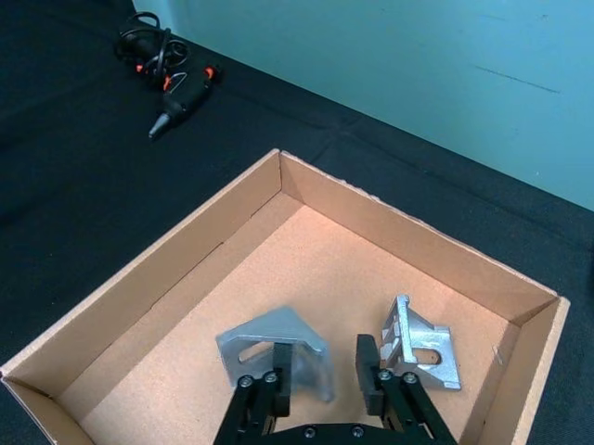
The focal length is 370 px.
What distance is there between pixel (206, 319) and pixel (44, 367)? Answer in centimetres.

8.3

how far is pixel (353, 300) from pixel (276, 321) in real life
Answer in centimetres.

8.2

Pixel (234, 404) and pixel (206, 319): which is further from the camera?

pixel (206, 319)

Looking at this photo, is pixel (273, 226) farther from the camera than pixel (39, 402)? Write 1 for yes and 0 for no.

1

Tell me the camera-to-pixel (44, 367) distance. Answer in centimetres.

17.9

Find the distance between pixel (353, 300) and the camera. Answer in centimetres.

23.2

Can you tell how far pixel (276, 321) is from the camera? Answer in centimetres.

16.3

